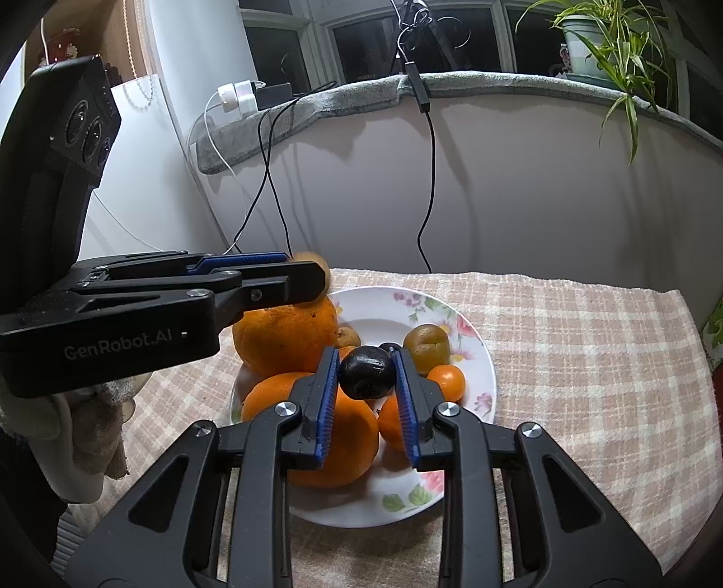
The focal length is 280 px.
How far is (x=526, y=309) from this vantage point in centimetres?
21.6

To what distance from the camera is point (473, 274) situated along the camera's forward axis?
270mm

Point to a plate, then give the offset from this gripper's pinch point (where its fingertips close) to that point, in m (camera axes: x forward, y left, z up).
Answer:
(479, 358), offset (0.031, -0.072, -0.009)

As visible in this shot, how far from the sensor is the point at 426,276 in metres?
0.283

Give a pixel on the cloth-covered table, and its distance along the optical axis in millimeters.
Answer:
(588, 344), 171 millimeters

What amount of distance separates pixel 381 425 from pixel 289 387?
54 millimetres

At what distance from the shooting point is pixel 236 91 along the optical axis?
0.354m

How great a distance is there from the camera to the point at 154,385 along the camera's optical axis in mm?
232

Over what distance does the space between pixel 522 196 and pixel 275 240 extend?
0.459 meters

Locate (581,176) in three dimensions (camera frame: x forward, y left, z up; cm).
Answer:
(26.5, -29.1, 14.6)

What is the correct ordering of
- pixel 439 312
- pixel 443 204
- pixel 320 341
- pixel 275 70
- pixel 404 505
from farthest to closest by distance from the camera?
pixel 275 70, pixel 443 204, pixel 439 312, pixel 320 341, pixel 404 505

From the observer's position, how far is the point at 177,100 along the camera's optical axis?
0.389 metres

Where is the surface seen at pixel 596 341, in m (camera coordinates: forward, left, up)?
(0.169, -0.196, -0.046)

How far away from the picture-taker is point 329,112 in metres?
0.318

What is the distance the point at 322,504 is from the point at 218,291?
123mm

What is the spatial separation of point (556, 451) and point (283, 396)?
0.121 meters

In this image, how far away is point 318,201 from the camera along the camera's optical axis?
45.1 cm

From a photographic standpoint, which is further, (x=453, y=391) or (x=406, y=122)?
(x=406, y=122)

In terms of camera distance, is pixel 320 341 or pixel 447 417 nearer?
pixel 447 417
